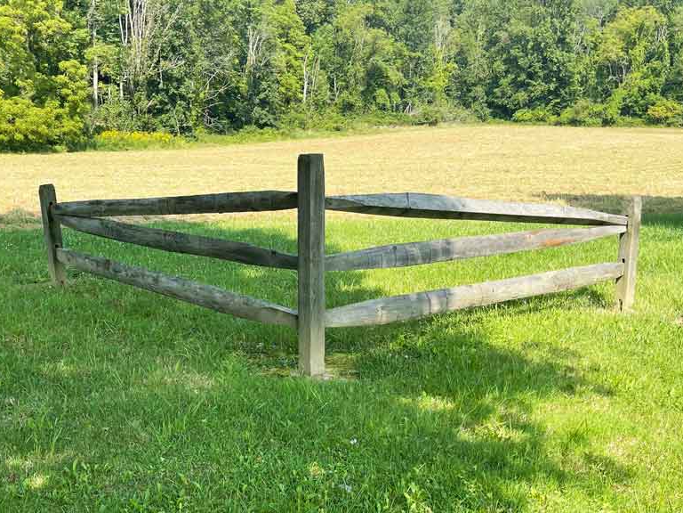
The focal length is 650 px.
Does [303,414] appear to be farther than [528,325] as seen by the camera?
No

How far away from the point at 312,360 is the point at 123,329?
7.49ft

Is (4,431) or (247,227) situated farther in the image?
(247,227)

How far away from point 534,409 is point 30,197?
19384 millimetres

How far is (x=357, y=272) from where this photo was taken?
8803mm

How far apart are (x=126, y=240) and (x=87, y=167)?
96.7 ft

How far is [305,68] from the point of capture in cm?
7810

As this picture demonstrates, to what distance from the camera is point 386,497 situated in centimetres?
324

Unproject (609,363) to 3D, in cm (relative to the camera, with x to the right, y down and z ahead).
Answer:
(219, 88, 529)

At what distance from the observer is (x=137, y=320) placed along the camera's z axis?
644 centimetres

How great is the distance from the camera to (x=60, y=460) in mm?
3660

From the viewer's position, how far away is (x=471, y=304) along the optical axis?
5.65 metres

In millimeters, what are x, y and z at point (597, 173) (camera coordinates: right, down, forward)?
(12332, -4011, 31274)

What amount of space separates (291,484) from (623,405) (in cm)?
250

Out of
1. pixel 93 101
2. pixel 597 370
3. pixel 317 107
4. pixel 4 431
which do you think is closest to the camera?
pixel 4 431

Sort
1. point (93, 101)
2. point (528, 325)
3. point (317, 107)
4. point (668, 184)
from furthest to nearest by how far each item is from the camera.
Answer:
point (317, 107)
point (93, 101)
point (668, 184)
point (528, 325)

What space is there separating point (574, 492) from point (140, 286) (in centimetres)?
442

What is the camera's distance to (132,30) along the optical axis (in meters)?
60.4

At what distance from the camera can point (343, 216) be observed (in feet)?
57.5

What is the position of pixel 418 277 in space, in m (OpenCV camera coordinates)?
(0.99, 0.27, 8.34)

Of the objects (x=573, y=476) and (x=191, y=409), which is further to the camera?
(x=191, y=409)

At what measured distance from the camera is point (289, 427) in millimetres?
3997

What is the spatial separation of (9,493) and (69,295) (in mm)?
4308
